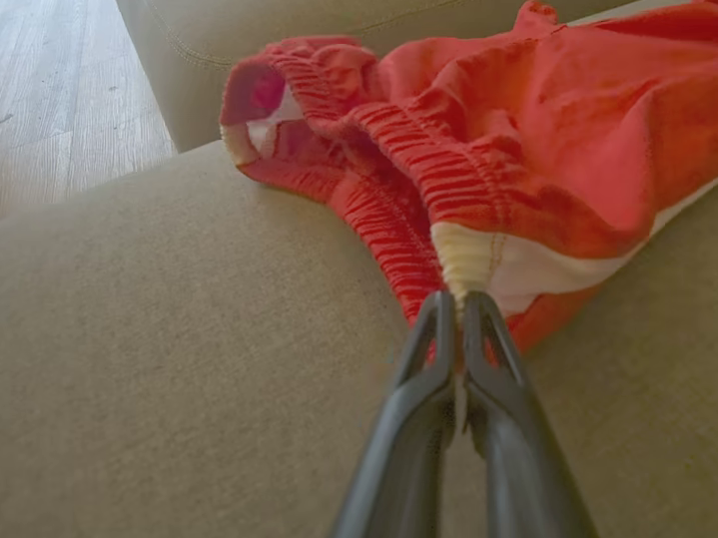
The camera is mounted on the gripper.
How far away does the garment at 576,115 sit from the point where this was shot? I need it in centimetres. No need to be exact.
About 17 cm
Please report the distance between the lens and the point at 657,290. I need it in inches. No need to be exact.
About 6 in
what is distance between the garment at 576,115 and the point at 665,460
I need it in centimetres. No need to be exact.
About 12 cm
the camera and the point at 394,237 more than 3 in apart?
Yes
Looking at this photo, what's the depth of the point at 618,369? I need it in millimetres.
About 129 mm
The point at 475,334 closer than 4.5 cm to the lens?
No
